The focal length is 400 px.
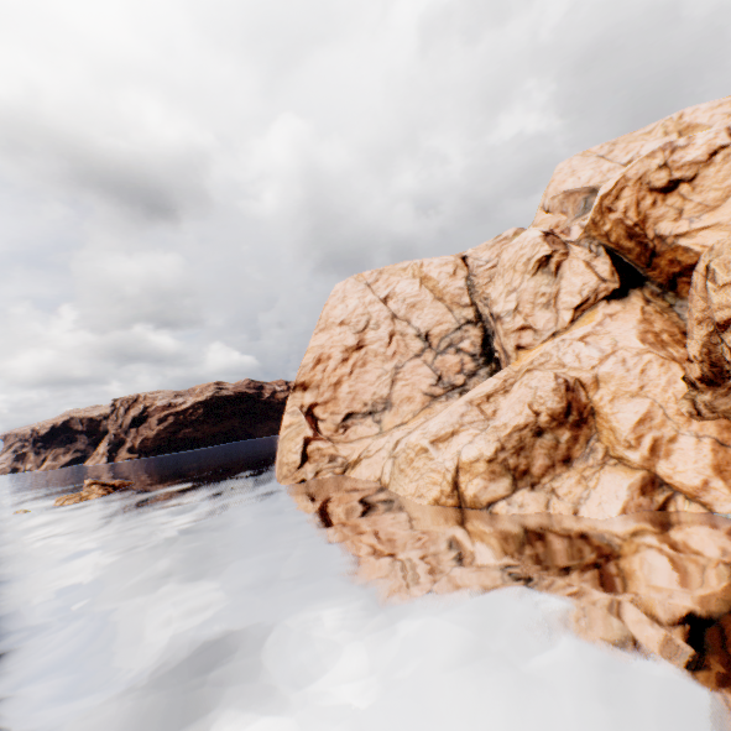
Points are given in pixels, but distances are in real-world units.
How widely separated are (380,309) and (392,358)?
8.52 meters

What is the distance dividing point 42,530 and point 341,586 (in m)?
36.6

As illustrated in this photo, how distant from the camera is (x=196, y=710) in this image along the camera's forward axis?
41.6 feet

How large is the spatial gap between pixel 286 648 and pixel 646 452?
22.4 metres

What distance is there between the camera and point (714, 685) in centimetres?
1103

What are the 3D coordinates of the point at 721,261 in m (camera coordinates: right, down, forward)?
(19.61, -5.75, 22.07)

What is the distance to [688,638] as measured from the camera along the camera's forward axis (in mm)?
12799

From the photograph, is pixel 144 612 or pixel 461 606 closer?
pixel 461 606

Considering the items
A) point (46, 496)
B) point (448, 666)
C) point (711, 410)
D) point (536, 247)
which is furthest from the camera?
point (46, 496)

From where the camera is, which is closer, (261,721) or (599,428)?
(261,721)

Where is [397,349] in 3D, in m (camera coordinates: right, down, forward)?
(4.48, -2.31, 55.72)

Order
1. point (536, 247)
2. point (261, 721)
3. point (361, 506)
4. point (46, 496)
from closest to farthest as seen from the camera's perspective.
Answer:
point (261, 721)
point (361, 506)
point (536, 247)
point (46, 496)

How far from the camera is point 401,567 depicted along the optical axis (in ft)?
66.2

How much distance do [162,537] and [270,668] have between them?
20776 millimetres

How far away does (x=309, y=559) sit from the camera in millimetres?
22752

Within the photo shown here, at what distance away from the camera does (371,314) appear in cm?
5936

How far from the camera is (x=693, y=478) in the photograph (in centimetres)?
2240

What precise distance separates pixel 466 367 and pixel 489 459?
24271 millimetres

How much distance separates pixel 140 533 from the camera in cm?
3249

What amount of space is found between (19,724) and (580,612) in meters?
19.4

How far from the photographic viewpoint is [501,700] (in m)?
11.5

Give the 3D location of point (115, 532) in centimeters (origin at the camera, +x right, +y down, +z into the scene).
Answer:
(-2141, 1426, 3388)
